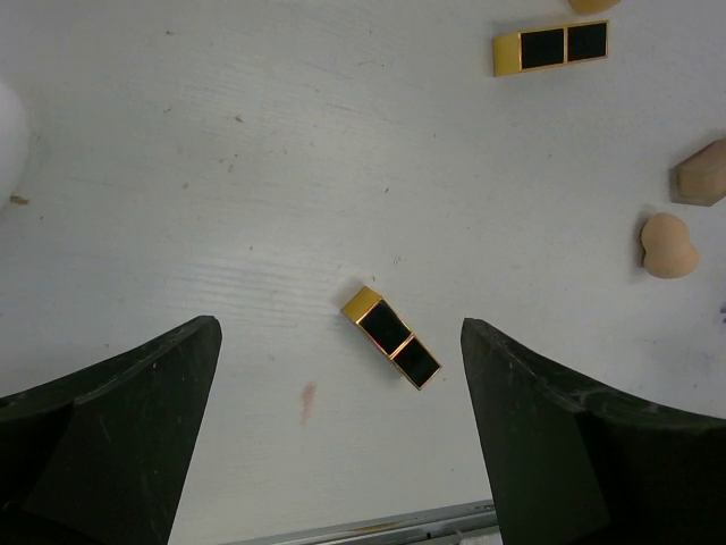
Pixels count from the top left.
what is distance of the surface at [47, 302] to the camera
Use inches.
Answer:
8.4 in or so.
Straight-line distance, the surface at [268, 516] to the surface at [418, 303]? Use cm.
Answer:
That's roughly 17.7 cm.
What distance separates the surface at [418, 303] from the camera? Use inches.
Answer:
That's 12.0 in.
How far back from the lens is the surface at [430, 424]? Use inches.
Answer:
The camera is 13.4 in from the surface at [430, 424].
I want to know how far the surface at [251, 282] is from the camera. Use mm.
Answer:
Estimated at 252 mm.
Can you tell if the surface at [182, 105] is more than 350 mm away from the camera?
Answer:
No.
